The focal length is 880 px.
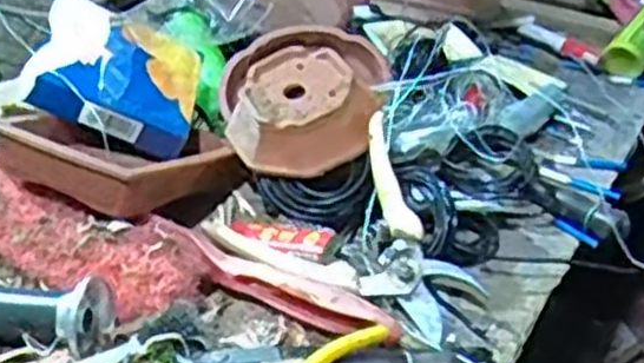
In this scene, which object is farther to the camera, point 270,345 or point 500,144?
point 500,144

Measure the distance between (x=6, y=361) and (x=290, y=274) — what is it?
0.167 metres

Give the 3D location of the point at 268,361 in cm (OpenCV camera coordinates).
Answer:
(-2.9, 9.8, 47.2)

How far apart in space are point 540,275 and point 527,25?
37.4cm

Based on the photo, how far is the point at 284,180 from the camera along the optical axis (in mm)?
591

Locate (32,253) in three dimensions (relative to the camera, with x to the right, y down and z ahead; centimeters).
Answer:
(-17.4, 4.3, 51.6)

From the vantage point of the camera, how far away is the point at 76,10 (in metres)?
0.650

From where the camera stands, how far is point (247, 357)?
0.469 metres

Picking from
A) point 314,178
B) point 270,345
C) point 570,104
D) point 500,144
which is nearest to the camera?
point 270,345

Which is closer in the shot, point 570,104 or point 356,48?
point 356,48

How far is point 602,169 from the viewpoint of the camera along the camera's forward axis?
26.72 inches

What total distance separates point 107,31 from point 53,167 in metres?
0.155

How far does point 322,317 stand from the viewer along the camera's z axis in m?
0.501

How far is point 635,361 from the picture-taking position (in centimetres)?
115.1

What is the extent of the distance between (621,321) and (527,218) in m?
0.719

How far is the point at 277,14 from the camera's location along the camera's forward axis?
33.00 inches

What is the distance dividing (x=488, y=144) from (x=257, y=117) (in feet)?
0.603

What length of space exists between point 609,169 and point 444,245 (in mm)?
187

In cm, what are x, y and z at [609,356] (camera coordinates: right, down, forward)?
(37.6, 23.0, 115.9)

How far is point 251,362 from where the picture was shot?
46.7 centimetres

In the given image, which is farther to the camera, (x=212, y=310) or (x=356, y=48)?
(x=356, y=48)

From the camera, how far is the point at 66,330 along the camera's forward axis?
1.496 feet

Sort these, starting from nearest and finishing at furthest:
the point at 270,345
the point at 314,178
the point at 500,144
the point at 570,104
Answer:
the point at 270,345 → the point at 314,178 → the point at 500,144 → the point at 570,104
